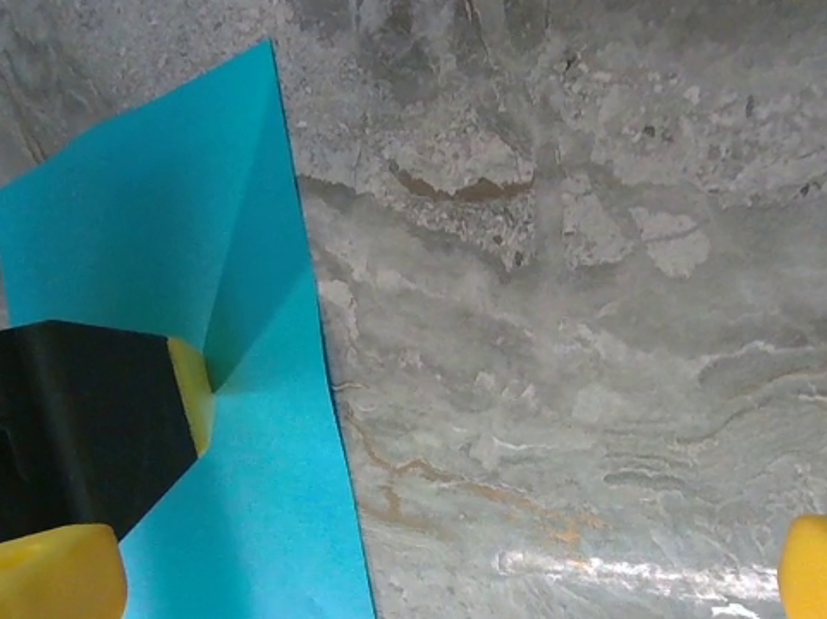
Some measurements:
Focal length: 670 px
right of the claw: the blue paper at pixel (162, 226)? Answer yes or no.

No

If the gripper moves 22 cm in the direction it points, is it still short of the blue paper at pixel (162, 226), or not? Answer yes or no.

No

